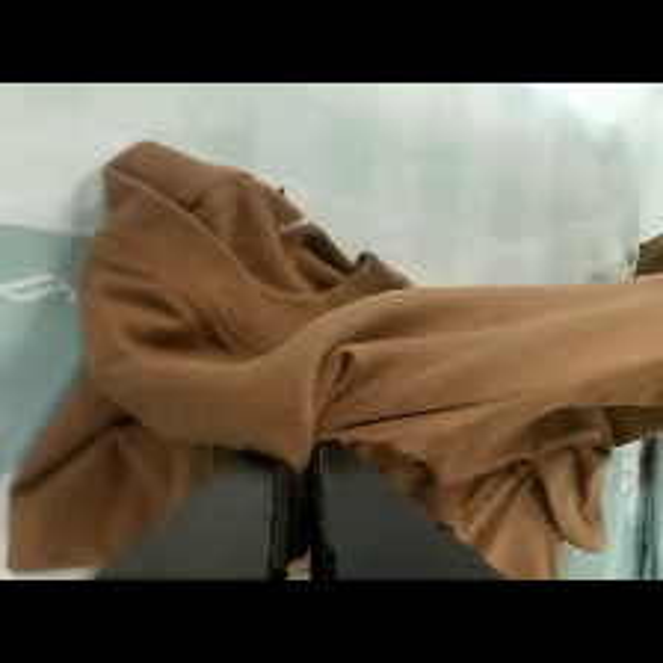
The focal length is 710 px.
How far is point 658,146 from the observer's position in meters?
0.643

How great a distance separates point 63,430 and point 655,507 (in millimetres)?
624

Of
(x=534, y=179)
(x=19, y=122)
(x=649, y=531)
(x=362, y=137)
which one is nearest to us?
(x=19, y=122)

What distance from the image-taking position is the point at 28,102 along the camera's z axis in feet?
0.755

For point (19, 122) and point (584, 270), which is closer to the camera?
point (19, 122)

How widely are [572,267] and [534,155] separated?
0.323ft

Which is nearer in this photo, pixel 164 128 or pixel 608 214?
pixel 164 128

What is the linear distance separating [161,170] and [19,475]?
0.113 m

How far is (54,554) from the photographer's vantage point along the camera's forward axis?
0.232 m

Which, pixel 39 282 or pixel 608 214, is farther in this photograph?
pixel 608 214

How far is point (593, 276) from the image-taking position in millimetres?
557

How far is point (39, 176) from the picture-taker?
23.4 centimetres

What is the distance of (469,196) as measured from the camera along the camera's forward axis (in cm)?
42.2

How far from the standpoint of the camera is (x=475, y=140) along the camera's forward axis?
423 millimetres

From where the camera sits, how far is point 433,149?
0.393 metres

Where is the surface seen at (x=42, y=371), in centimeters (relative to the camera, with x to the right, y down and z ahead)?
(-8.8, 0.9, 23.5)

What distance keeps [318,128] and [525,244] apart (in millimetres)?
205

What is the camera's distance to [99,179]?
0.816 feet

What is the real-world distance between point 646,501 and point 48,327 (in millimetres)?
617

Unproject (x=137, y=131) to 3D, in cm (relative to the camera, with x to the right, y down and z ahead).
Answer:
(-6.2, -7.7, 25.9)

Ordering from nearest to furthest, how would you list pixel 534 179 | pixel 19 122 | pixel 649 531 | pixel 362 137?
1. pixel 19 122
2. pixel 362 137
3. pixel 534 179
4. pixel 649 531

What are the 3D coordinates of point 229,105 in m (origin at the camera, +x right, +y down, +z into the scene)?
(-0.032, -0.097, 0.289)

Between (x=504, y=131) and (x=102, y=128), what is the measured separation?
285 mm
